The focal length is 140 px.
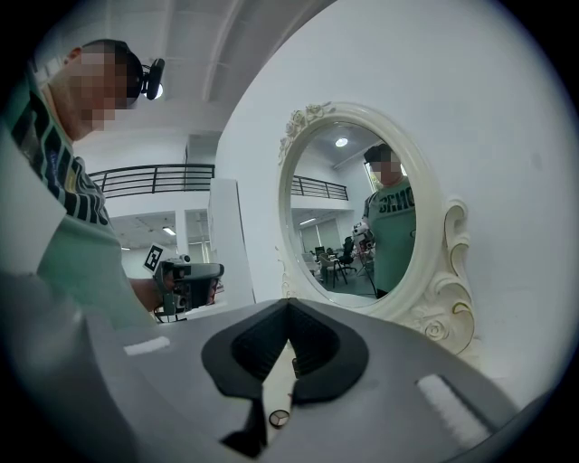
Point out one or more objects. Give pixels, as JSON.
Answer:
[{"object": "compact", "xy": [280, 418]}]

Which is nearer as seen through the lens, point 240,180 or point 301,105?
point 301,105

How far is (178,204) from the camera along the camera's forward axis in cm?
264.0

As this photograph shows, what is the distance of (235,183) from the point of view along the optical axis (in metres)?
1.29

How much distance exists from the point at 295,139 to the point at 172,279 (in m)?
0.55

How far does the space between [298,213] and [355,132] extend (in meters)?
0.35

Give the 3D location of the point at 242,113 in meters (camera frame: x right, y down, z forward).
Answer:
(-0.476, -1.183, 1.082)

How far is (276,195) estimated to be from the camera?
1.886ft

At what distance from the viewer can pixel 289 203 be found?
57.7 cm

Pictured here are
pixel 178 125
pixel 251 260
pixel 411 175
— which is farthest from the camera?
pixel 178 125

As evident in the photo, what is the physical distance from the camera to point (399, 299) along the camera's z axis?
0.718 ft

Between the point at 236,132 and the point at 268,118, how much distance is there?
893mm

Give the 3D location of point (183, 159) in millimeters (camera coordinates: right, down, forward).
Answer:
(-3139, -2116, 3167)

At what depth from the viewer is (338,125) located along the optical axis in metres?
0.32

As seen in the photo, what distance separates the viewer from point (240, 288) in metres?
1.12

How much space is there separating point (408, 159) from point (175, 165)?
15.253ft

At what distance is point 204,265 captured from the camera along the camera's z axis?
244mm

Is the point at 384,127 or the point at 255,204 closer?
the point at 384,127
